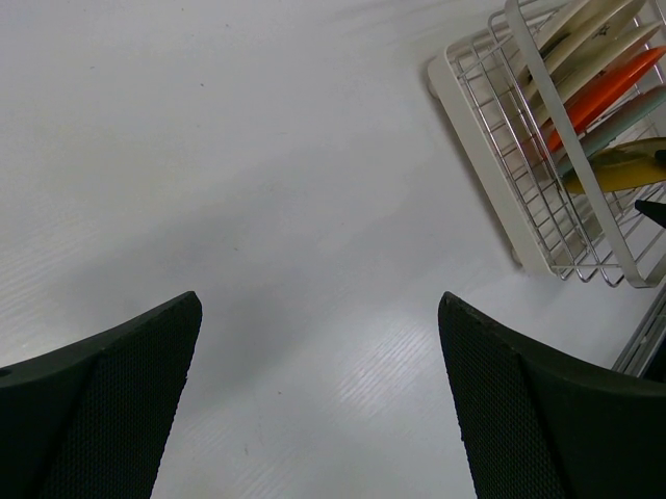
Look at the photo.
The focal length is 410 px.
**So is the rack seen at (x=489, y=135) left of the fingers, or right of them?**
Pretty sure it's right.

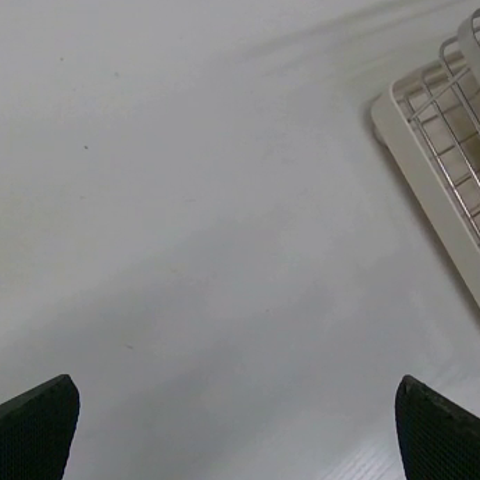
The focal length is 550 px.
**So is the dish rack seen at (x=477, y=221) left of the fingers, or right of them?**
Pretty sure it's right.

